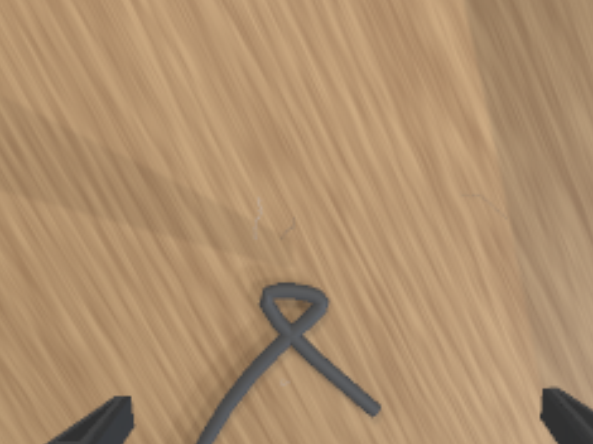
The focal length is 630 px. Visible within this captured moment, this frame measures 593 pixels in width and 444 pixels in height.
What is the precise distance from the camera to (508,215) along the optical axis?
228mm

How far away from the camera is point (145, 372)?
0.240 m

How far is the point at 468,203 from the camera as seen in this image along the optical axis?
228 mm

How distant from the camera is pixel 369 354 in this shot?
23.6 centimetres

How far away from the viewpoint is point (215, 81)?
22.8cm
